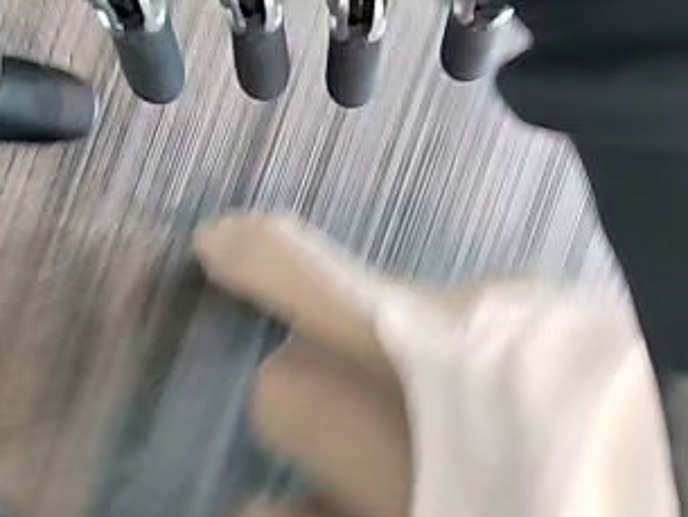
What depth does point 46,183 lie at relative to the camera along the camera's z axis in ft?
1.95

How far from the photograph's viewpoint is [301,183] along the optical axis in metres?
0.69

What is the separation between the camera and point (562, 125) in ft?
0.23

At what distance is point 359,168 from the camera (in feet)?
2.35

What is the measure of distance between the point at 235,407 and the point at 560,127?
26.57 inches

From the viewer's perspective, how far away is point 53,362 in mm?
623

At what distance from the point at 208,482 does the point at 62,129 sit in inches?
15.12

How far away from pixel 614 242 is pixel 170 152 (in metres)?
0.59

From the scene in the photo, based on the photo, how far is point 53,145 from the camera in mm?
571

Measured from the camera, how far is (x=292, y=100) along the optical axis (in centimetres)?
66.8

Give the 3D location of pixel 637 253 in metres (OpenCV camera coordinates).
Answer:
(0.031, -0.001, 0.075)

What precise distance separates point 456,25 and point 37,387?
1.925 ft

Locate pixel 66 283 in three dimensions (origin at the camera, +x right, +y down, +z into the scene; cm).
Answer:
(-25.1, 2.1, 61.1)

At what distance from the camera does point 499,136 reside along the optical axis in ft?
2.58

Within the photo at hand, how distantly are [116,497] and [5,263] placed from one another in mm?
257

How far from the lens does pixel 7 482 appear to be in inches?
24.97

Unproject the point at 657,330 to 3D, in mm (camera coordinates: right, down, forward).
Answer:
(34, 8, 79)

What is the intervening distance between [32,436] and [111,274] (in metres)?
0.16
